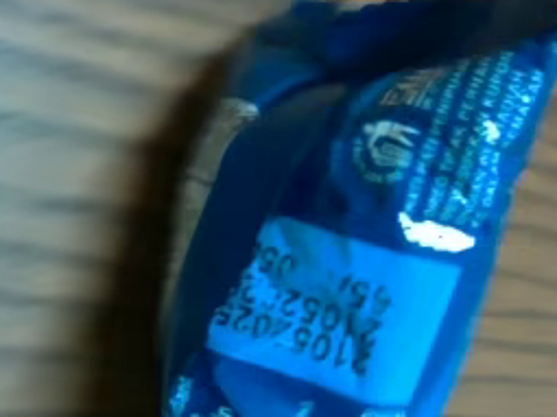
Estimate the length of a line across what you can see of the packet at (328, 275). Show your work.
Real span: about 4.1 cm
Endpoints: (177, 226), (472, 322)
Apparent span = sqrt((472 - 177)^2 + (322 - 226)^2) = 310 px
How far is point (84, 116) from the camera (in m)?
0.105
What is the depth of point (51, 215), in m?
0.102
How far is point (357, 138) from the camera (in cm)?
8.4
